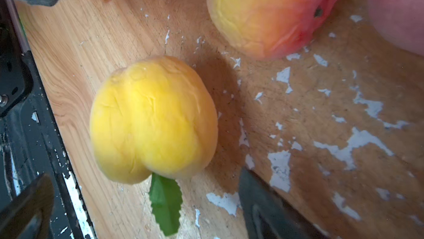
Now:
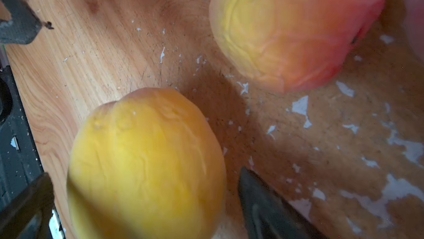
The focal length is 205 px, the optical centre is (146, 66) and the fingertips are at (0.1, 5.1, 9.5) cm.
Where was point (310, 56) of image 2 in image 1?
[282, 22]
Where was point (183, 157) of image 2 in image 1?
[183, 97]
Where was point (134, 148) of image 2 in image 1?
[145, 92]
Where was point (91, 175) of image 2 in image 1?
[110, 114]
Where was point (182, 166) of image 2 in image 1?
[181, 104]
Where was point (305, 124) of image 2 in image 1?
[287, 90]
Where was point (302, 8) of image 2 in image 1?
out of view
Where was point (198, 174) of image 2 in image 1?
[194, 111]
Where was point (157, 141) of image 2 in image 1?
[163, 86]
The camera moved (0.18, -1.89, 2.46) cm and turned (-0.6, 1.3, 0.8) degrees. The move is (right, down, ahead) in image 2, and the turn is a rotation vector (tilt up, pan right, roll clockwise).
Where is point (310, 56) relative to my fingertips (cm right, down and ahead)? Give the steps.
Same point in image 1: (282, 22)
Lens distortion: small
Corrected for the turn = (282, 22) rotated by (0.6, -1.3, -0.8) degrees = (275, 19)
Parallax in y = 19 - 56 = -37 px
Pixels from centre = 19 - 66 = -47 px
Depth = (focal length * move down - pixels from centre * move ahead) / parallax = (205 * (-1.89) - (-47) * 2.46) / (-37) = (-387.45 - (-115.62)) / (-37) = -271.83 / (-37) = 7.3 cm
Right of the camera = (x - centre x) * depth / focal length = (310 - 146) * 7.3 / 205 = 5.8 cm
Down from the camera = (y - centre y) * depth / focal length = (56 - 66) * 7.3 / 205 = -0.4 cm
From the fingertips = (right, down, depth) - fingertips = (5.8, -0.4, 7.3) - (0.1, 5.1, 9.5) = (5.7, -5.5, -2.2) cm
Would the fingertips close on that exact spot? no
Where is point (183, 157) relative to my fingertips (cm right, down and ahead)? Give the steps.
Same point in image 1: (183, 97)
Lens distortion: small
Corrected for the turn = (183, 97) rotated by (0.6, -1.3, -0.8) degrees = (179, 94)
Parallax in y = 94 - 157 = -63 px
Pixels from centre = 94 - 66 = 28 px
Depth = (focal length * move down - pixels from centre * move ahead) / parallax = (205 * (-1.89) - 28 * 2.46) / (-63) = (-387.45 - 68.88) / (-63) = -456.33 / (-63) = 7.2 cm
Right of the camera ≈ 1.3 cm
Down from the camera ≈ 3.0 cm
From the fingertips = (right, down, depth) - fingertips = (1.3, 3.0, 7.2) - (0.1, 5.1, 9.5) = (1.2, -2.1, -2.3) cm
Would the fingertips close on that exact spot? no
